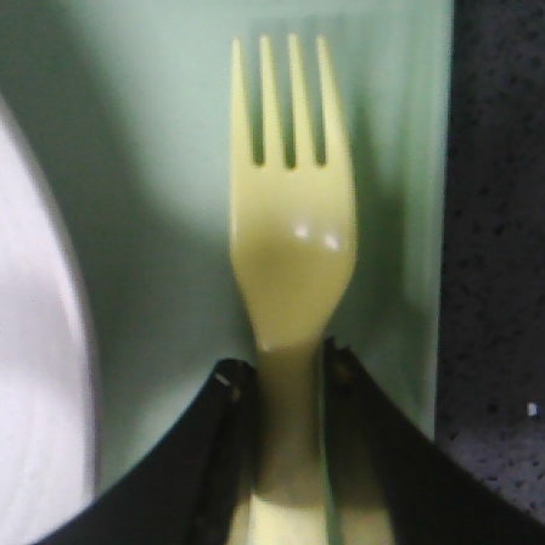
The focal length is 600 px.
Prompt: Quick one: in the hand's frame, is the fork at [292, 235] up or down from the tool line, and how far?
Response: 3.2 centimeters up

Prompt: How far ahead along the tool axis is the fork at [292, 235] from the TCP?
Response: 0.6 centimeters

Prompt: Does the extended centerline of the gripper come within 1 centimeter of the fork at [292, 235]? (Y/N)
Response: N

